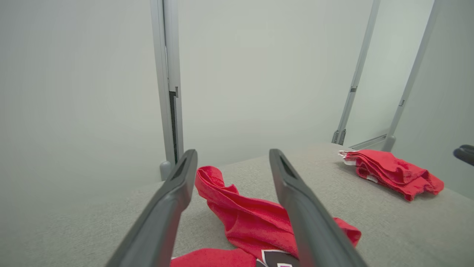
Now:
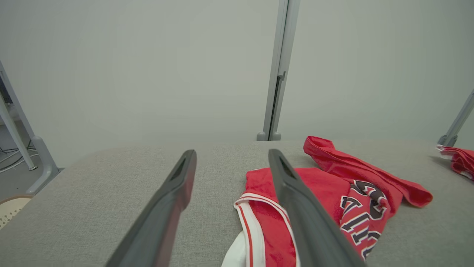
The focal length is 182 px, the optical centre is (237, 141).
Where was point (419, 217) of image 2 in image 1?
out of view
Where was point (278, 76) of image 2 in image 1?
[170, 92]
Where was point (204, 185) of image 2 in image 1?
out of view
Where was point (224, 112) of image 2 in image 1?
[102, 146]
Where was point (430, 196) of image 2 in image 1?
[358, 233]
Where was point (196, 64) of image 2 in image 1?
[36, 84]
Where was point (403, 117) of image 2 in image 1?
[303, 121]
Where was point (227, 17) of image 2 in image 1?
[76, 17]
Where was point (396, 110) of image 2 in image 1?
[296, 115]
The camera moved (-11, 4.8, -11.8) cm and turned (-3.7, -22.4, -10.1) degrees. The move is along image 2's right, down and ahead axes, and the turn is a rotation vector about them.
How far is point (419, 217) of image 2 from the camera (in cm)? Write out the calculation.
Match in image 1: out of view, so can't triangulate
Depth ~ 27.3 cm
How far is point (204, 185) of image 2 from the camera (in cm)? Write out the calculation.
Match in image 1: out of view, so can't triangulate
Depth ~ 32.2 cm
